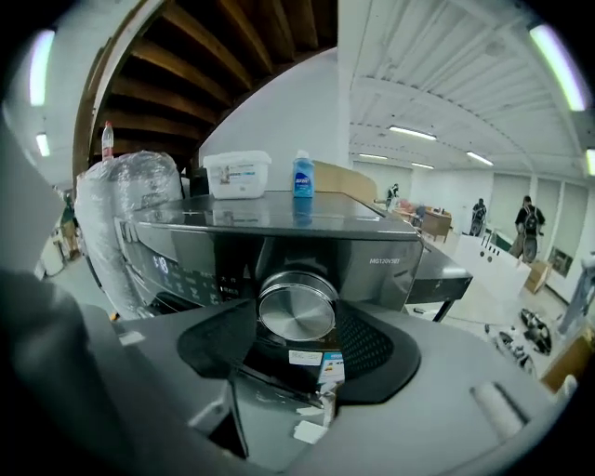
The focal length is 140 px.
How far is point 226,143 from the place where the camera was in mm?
1421

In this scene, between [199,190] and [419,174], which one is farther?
[419,174]

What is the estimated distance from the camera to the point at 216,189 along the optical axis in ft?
1.027

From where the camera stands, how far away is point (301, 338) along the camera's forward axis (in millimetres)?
102

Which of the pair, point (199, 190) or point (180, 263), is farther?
point (199, 190)

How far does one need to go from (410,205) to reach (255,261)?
234.41 inches

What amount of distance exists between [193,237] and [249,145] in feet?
5.629

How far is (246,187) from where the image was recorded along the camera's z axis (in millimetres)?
308

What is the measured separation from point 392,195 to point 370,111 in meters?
3.502

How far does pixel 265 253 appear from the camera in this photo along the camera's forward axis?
10.5 centimetres

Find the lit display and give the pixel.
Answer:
(164, 264)

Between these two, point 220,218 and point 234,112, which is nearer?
point 220,218

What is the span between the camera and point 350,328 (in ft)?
0.238

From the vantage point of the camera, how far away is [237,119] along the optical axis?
1298mm

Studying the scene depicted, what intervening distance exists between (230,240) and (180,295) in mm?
123

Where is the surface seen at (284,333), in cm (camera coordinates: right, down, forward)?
(-1.2, 8.4, 10.3)

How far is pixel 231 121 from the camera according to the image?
1.309 m

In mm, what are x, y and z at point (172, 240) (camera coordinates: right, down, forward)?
(-132, 7, 118)
